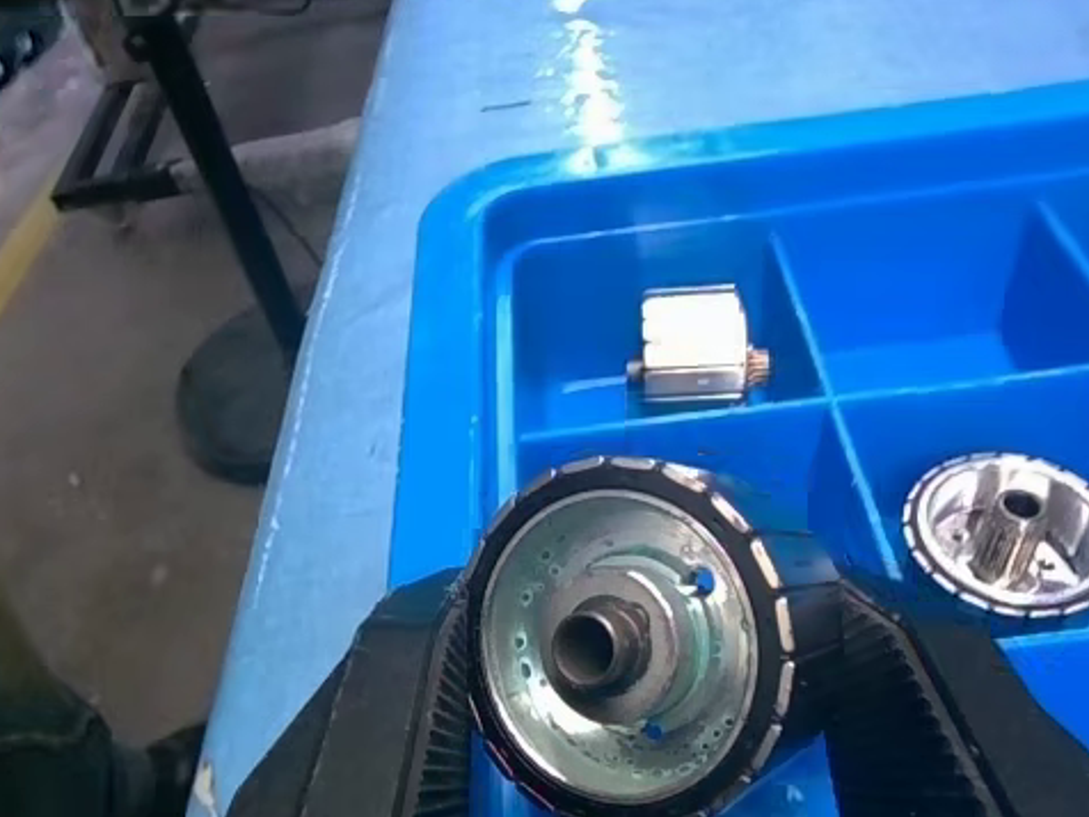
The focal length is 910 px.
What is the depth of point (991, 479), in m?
0.157
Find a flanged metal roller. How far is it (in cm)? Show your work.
Location: (655, 616)
Endpoints: (565, 813), (711, 477)
Size in the image = sqrt((711 - 565)**2 + (813 - 477)**2) = 366 px
Real size ~ 3.6 cm
Distance = focal length * real size / size in the image = 910 * 3.6 / 366 = 9.0 cm
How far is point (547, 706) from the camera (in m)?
0.091
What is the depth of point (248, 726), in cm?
18.1
